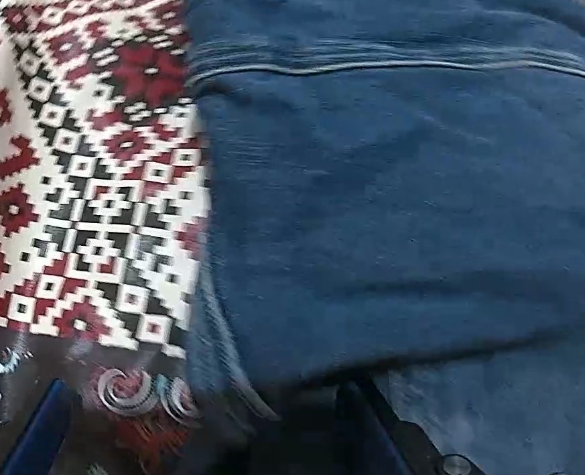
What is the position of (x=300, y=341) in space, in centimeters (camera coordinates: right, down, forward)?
(0.3, 2.7, 10.7)

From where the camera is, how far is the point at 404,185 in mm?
124

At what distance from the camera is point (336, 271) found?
0.114 meters

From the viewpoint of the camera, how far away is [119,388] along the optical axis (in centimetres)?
12.2

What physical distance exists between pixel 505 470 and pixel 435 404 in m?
0.031

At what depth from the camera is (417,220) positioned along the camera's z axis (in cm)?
11.9

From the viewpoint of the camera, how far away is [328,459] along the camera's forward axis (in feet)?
0.339

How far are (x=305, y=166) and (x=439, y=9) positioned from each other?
11.8 centimetres

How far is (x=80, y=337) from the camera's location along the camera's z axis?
127 millimetres

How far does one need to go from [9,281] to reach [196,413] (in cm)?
8.5

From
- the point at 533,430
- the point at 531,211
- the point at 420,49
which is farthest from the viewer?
the point at 420,49

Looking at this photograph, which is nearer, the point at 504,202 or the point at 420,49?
the point at 504,202

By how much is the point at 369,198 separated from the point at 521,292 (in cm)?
5.5

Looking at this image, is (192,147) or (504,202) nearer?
(504,202)

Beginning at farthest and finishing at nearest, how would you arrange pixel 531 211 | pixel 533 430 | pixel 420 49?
pixel 420 49, pixel 531 211, pixel 533 430

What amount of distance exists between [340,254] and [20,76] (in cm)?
14.7

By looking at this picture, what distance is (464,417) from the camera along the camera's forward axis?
99mm

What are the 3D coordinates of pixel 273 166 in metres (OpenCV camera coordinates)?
(-0.006, -0.022, 0.128)

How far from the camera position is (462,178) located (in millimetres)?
125

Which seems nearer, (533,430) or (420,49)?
(533,430)

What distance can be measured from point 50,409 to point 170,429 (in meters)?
0.047

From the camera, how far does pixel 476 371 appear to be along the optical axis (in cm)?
10.5

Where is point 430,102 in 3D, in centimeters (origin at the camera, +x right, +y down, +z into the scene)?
(5.2, -4.9, 13.9)
